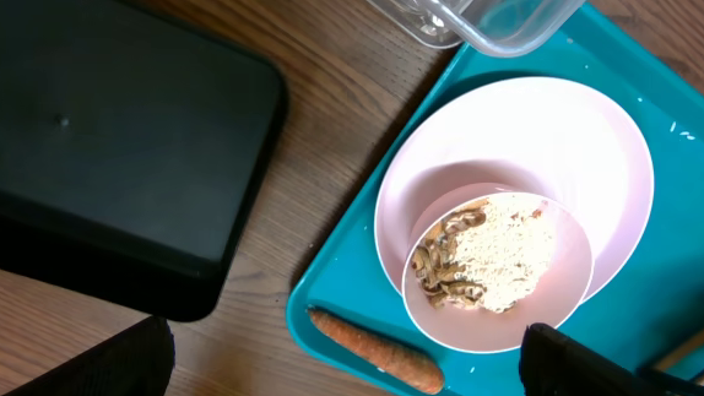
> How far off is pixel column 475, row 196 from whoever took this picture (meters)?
0.260 m
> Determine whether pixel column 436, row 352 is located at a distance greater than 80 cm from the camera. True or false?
false
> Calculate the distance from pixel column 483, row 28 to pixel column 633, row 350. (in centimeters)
30.9 cm
